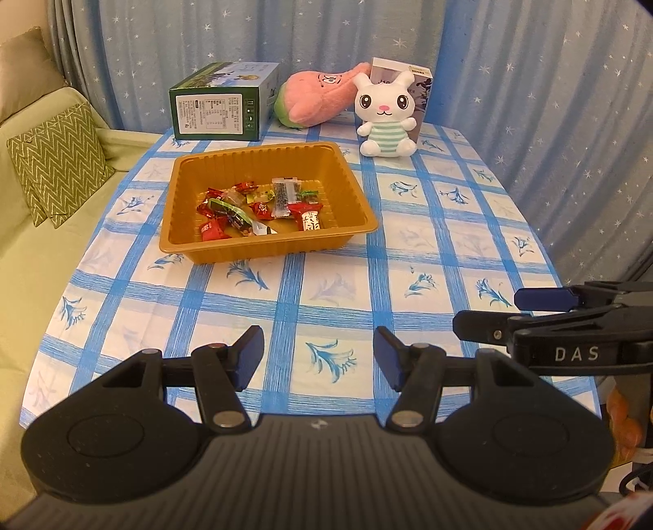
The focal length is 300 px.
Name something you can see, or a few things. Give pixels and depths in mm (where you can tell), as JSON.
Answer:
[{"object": "white plush rabbit", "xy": [386, 118], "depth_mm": 549}, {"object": "pink plush toy", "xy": [318, 97], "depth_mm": 599}, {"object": "shallow orange plastic tray", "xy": [261, 248], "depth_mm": 382}, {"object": "zigzag-patterned cushion", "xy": [56, 162]}, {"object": "green cardboard box", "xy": [216, 111], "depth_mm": 561}, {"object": "pale carton", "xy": [420, 82], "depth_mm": 546}]

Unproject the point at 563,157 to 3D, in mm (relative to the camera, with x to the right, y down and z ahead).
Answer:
(798, -327, 715)

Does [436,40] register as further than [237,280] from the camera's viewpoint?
Yes

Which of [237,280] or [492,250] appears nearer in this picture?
[237,280]

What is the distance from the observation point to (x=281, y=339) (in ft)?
1.099

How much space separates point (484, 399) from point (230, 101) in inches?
25.19

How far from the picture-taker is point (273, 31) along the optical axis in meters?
0.740

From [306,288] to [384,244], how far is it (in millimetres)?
142

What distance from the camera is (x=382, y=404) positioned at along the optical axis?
29.1 centimetres

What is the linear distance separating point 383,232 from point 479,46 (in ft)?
2.165

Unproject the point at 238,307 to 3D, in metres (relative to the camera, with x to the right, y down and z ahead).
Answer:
(-0.097, 0.059, 0.356)

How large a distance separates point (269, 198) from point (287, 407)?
31.1cm

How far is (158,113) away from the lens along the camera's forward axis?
3.448ft

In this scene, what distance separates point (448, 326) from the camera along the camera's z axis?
14.20 inches

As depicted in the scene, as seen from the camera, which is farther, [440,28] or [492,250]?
[440,28]

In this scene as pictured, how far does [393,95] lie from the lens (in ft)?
1.723

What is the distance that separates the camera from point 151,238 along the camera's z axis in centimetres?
41.2

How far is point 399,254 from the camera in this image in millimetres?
438
